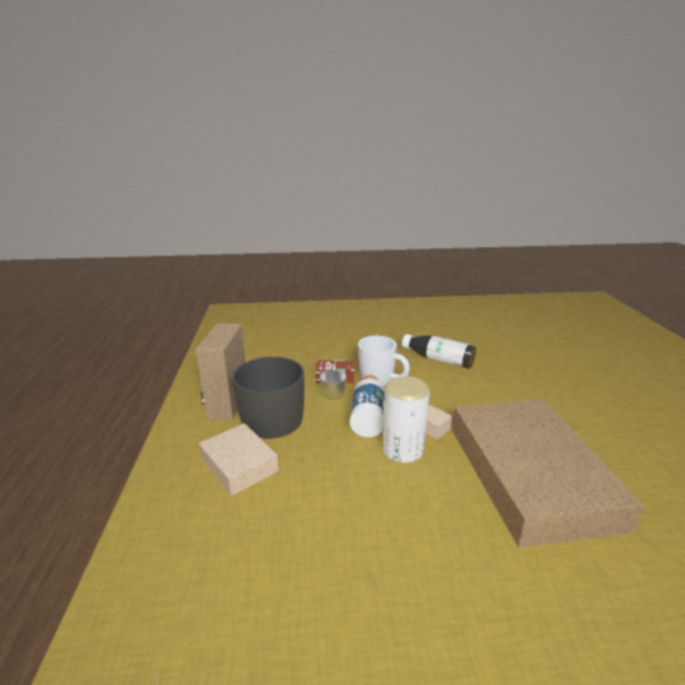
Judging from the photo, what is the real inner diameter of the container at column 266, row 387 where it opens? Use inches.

4.4

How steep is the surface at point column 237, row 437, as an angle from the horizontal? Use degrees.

0

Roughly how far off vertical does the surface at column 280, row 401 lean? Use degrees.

1

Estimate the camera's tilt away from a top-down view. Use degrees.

63

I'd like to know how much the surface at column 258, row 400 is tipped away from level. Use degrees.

89

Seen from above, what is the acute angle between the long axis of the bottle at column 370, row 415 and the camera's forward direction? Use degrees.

5

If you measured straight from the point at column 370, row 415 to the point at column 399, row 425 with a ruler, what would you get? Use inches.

3.2

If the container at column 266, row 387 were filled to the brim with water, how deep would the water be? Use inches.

3.5

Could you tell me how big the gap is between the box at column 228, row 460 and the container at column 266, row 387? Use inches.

0.3

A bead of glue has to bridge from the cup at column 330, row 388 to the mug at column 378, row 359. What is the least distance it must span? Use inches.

1.8

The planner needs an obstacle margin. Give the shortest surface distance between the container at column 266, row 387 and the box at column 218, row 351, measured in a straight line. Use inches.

0.4

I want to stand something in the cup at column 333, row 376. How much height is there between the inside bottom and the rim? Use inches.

1.5

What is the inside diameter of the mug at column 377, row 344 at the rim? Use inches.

2.6

